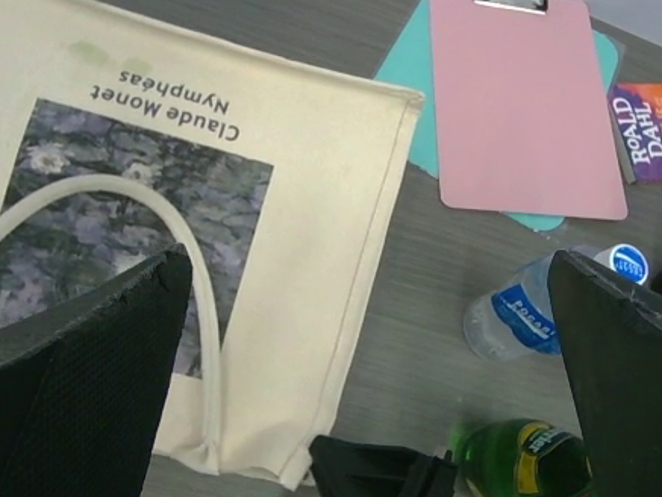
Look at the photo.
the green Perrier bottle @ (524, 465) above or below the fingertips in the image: below
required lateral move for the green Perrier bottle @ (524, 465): right
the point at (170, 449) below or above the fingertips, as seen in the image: below
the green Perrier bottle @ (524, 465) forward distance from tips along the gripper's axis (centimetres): 3
